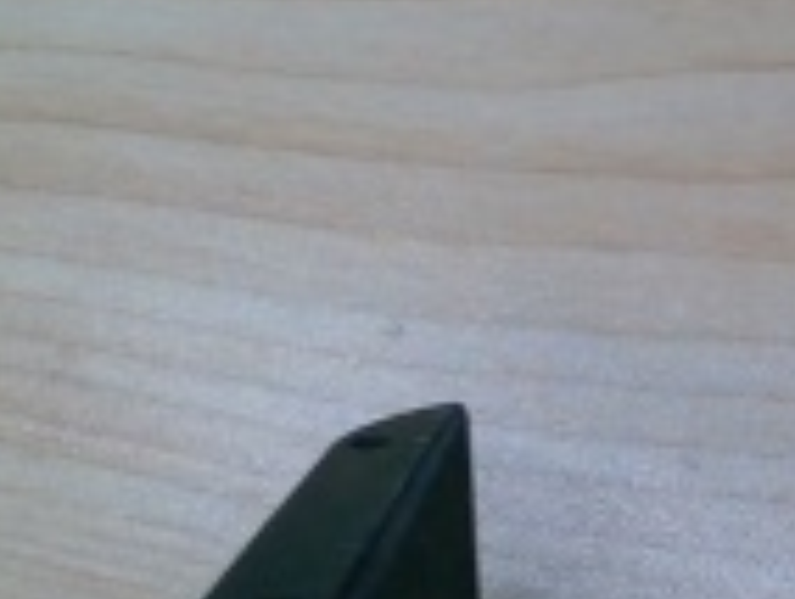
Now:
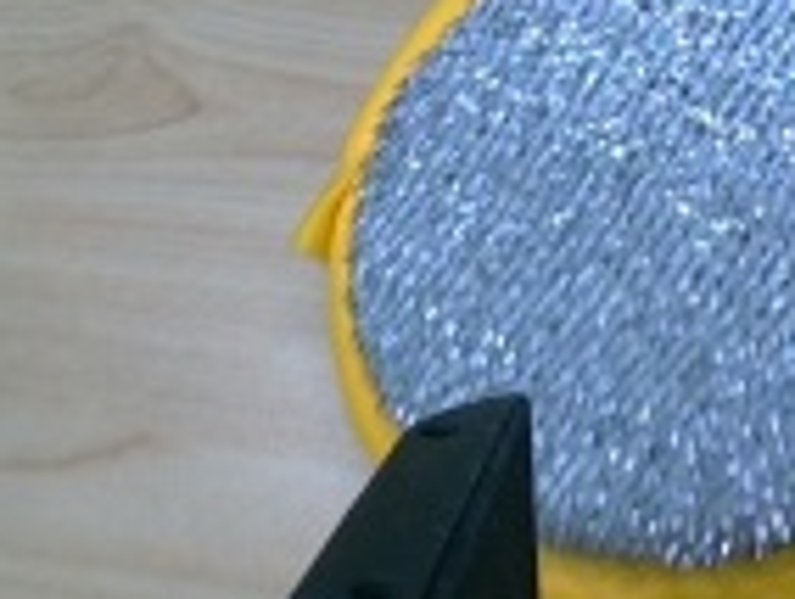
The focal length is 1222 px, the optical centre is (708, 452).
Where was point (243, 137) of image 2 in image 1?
out of view
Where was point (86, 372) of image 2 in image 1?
out of view
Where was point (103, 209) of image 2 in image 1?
out of view
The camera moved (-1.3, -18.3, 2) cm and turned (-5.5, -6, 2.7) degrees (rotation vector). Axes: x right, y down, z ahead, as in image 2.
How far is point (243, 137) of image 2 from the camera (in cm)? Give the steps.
Match in image 1: out of view, so can't triangulate
Estimated depth ≈ 20.7 cm
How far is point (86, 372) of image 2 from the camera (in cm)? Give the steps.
Match in image 1: out of view, so can't triangulate
Estimated depth ≈ 19.1 cm
